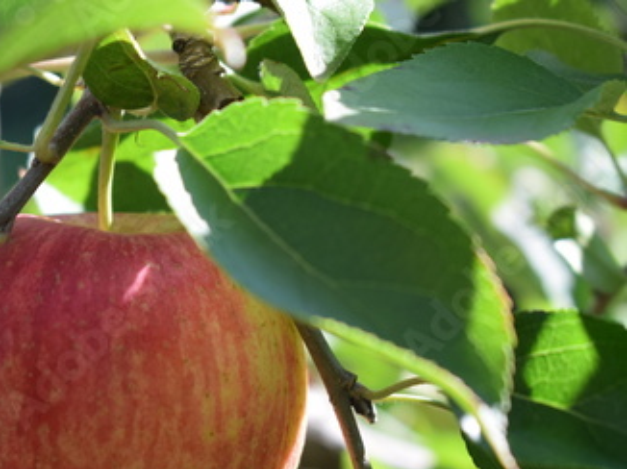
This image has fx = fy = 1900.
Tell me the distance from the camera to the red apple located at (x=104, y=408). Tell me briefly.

Its depth is about 14.6 inches.

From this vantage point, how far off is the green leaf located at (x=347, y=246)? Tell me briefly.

Roughly 13.4 inches.

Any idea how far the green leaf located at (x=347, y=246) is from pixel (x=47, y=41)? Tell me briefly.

Roughly 2.8 inches in a straight line.

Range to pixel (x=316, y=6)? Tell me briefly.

Roughly 14.6 inches.

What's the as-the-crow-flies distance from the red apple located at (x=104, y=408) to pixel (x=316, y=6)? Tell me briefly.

It comes to 3.5 inches.

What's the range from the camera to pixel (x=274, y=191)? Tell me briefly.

The camera is 13.8 inches from pixel (x=274, y=191).

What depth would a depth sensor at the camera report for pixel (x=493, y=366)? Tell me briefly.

It's roughly 13.1 inches from the lens.

